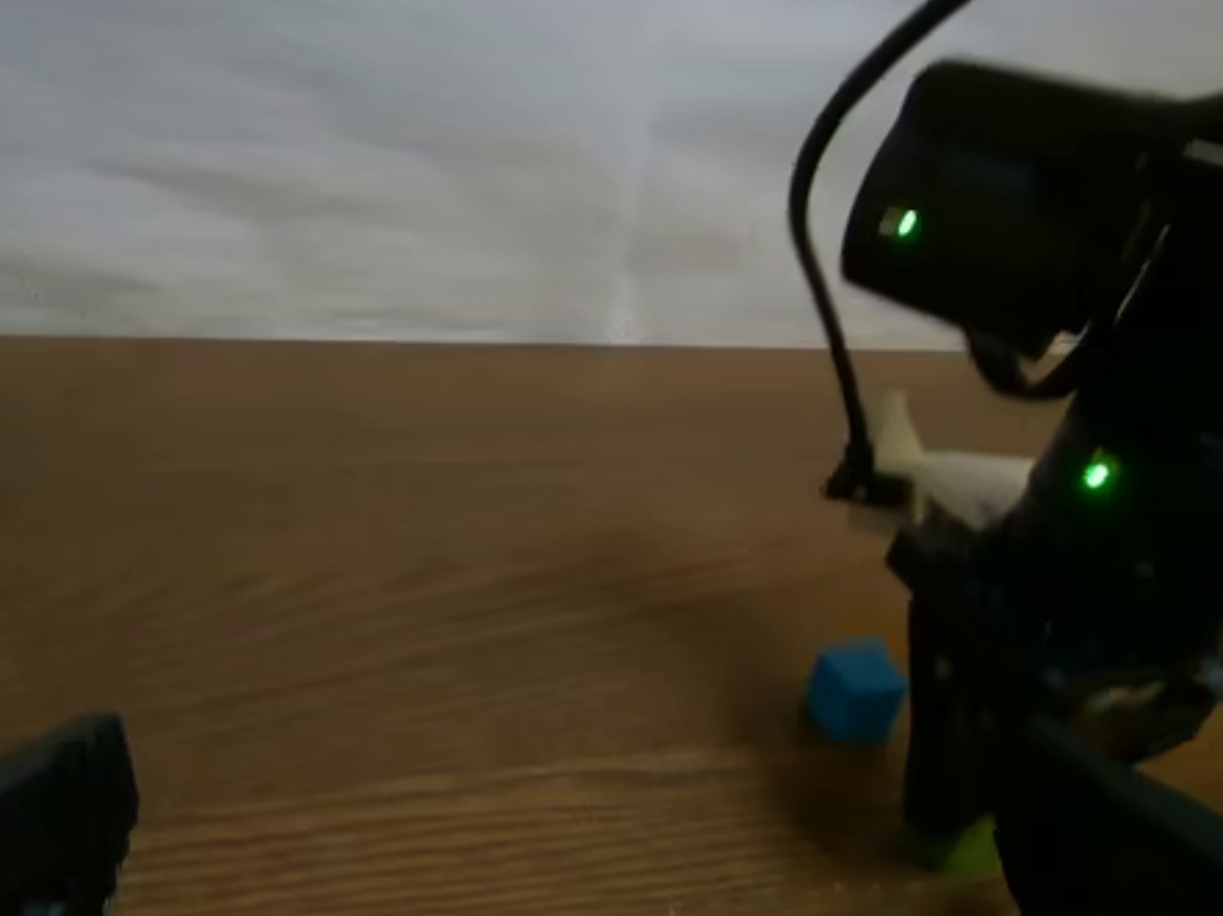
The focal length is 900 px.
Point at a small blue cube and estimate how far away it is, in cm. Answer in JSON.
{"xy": [853, 690], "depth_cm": 35.0}
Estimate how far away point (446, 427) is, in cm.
54.5
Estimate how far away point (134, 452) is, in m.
0.472
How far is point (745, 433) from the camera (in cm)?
59.4
